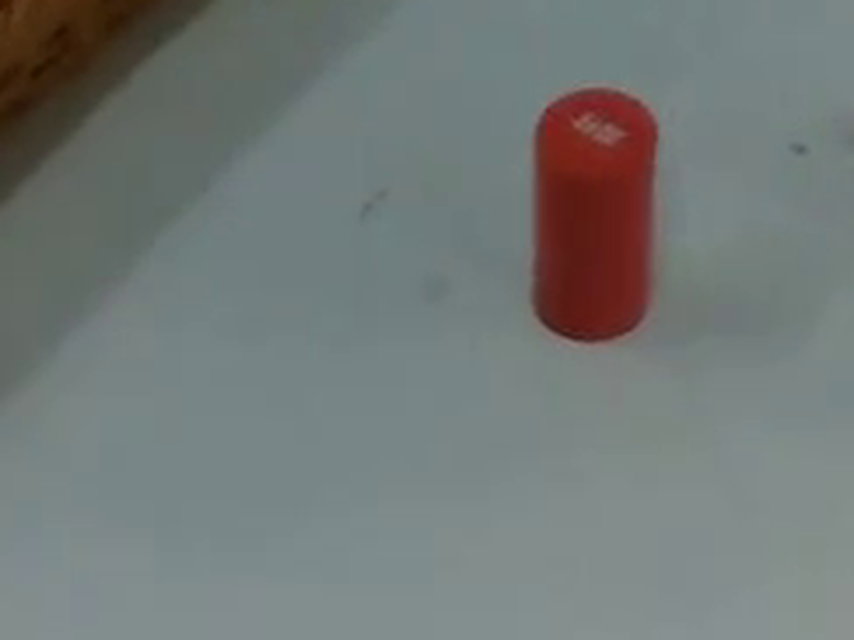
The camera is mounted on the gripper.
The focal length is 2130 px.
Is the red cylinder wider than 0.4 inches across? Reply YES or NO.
YES
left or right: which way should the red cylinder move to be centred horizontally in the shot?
left
